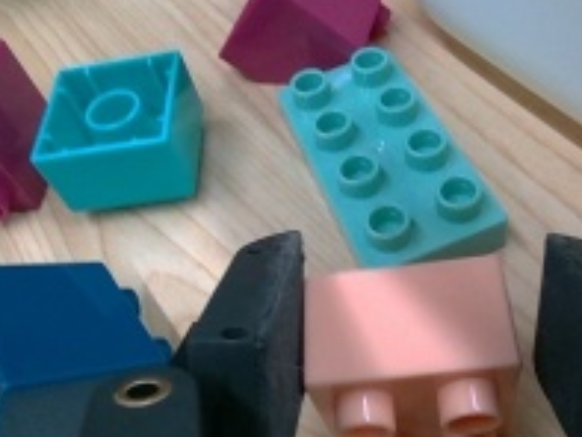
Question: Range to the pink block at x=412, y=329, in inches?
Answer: 3.3 in

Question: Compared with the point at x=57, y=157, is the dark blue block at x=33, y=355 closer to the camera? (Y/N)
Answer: Y

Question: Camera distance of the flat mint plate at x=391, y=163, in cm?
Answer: 14.5 cm

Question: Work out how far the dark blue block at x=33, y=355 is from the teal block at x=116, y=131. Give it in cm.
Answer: 6.1 cm

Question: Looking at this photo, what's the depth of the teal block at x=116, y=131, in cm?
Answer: 15.5 cm

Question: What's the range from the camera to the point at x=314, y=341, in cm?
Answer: 8.7 cm

